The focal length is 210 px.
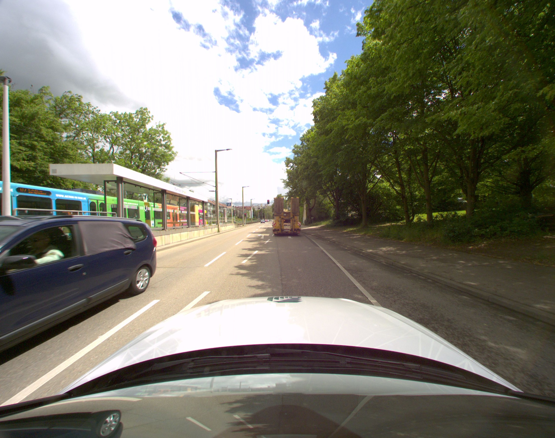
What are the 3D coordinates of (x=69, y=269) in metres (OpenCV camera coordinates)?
(-2.89, 0.70, 2.83)

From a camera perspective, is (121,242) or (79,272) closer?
(79,272)

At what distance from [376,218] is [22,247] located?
2636 cm

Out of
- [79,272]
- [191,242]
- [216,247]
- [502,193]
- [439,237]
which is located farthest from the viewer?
[502,193]

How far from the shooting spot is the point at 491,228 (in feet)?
25.6

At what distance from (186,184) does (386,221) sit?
23.4 meters

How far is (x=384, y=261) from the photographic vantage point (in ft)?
24.0

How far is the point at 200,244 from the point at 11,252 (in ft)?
32.4

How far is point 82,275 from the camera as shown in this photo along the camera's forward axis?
10.2 ft

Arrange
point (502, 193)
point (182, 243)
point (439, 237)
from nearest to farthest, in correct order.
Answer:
point (439, 237)
point (182, 243)
point (502, 193)

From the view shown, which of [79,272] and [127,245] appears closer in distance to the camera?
[79,272]

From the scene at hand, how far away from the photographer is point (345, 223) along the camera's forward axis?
25.6 metres

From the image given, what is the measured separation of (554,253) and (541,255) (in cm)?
33

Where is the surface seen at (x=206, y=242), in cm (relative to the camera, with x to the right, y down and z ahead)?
(-519, 170, 1435)

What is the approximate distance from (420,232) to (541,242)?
4609mm

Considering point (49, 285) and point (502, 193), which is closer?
point (49, 285)

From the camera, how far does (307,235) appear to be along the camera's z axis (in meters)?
19.4

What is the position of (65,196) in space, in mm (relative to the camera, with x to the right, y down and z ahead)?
(-12363, -1222, 11910)

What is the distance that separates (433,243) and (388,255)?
299 centimetres

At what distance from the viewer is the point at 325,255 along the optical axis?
28.4ft

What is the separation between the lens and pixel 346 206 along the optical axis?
26934mm

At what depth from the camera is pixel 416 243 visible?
32.6 ft

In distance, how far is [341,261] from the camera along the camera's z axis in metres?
7.52
